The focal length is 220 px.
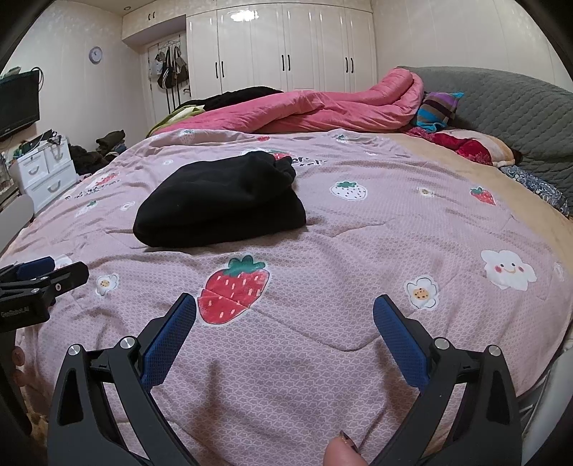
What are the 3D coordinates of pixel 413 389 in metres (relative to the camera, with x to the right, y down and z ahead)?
(0.076, 0.090, 0.088)

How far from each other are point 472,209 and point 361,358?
1.133 ft

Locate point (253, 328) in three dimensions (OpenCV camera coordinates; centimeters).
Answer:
(-2.1, 6.4, 14.1)

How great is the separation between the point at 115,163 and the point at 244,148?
557mm

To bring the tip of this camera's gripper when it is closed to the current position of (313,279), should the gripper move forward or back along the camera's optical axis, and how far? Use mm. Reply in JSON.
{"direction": "forward", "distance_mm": 46}

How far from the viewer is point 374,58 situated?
1991 millimetres

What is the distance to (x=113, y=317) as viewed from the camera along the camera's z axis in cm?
14.2

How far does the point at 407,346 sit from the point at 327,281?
0.334 ft

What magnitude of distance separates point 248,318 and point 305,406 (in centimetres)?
7.4

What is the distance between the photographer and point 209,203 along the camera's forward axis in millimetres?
220

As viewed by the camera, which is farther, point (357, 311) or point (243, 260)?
point (243, 260)

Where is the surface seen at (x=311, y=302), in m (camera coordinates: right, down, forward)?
(0.020, 0.049, 0.155)

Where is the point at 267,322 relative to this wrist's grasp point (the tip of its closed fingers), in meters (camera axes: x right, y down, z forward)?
(-0.013, 0.024, 0.015)

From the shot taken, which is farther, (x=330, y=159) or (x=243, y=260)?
(x=330, y=159)

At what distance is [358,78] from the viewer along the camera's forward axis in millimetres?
2176

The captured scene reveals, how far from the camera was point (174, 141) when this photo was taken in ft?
2.258

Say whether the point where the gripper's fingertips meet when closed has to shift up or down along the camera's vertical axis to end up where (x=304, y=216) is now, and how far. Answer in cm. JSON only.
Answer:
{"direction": "up", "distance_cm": 5.7}

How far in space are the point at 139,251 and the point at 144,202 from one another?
0.214ft

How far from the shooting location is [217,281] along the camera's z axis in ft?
0.595

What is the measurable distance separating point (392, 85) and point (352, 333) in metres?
1.581

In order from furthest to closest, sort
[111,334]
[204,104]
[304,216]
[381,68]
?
1. [381,68]
2. [204,104]
3. [304,216]
4. [111,334]

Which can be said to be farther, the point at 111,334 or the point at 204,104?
the point at 204,104

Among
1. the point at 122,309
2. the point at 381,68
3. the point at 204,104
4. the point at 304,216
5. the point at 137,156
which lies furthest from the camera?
the point at 381,68

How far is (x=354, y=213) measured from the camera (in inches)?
10.71

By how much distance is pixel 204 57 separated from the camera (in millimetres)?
1875

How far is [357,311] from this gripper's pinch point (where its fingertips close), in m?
0.053

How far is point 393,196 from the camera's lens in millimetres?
318
